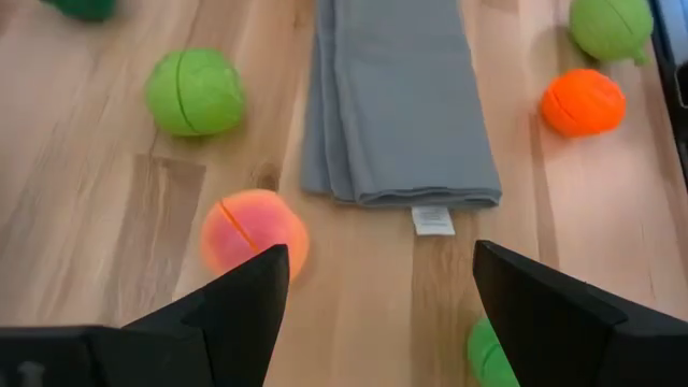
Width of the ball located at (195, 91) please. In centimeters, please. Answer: ~4.9 centimeters
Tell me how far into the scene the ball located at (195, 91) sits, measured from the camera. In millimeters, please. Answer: ~180 millimeters
